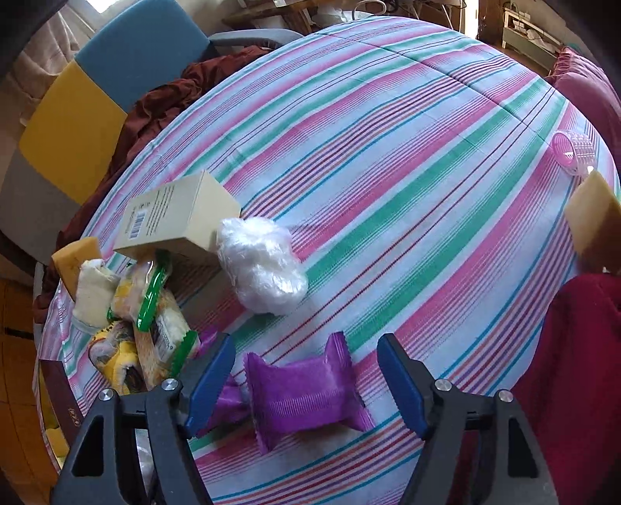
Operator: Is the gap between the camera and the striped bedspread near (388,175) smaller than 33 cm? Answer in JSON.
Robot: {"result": true}
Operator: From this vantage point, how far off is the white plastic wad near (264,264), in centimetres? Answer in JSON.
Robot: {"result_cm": 12.7}
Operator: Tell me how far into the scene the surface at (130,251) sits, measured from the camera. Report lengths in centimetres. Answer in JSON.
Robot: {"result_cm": 14.9}
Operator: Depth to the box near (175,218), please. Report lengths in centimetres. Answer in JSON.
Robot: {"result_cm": 13.1}
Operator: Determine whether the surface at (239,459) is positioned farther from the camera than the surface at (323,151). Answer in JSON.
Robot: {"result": false}
